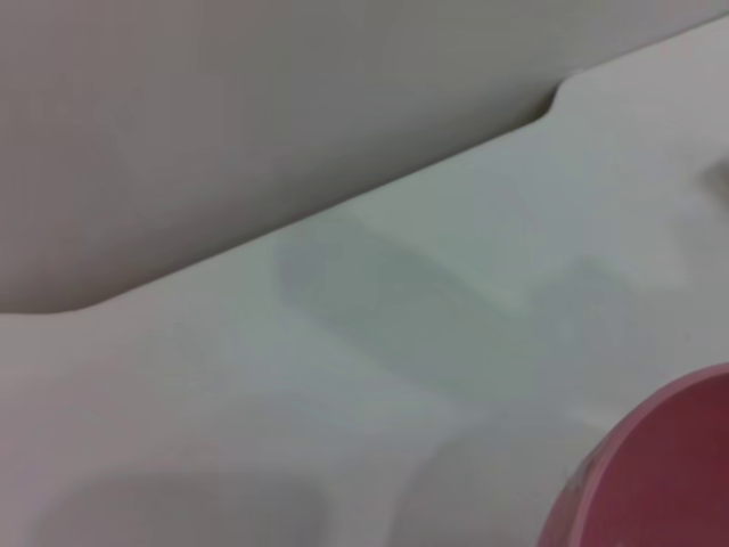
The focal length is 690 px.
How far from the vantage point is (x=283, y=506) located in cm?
27.2

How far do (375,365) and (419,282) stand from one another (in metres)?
0.057

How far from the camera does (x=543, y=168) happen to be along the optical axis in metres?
0.424

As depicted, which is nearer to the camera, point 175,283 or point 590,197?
point 175,283

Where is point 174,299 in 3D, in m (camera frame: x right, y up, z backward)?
(-0.086, -0.011, -0.329)

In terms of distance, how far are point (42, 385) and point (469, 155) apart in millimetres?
267

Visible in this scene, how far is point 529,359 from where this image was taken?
0.331 metres

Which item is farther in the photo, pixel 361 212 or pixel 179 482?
pixel 361 212

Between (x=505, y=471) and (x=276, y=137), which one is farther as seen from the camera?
(x=276, y=137)

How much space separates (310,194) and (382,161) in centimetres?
5.2

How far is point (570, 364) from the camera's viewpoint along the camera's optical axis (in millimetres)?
332

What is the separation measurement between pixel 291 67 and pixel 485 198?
13.8 cm

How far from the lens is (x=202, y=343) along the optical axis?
31.5 cm

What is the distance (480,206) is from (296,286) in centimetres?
12.1

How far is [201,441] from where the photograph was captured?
0.935 ft

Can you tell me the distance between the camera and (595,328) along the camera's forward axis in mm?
348

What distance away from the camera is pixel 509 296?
355 mm

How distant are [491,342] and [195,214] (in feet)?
0.533

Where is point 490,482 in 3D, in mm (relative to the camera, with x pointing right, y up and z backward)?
(55, -86, -289)

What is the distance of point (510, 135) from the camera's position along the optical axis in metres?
0.441

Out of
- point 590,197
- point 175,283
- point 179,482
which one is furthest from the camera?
point 590,197

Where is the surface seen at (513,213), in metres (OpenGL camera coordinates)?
(0.089, 0.036, -0.395)

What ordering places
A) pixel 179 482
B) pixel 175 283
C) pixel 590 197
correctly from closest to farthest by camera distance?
pixel 179 482 < pixel 175 283 < pixel 590 197
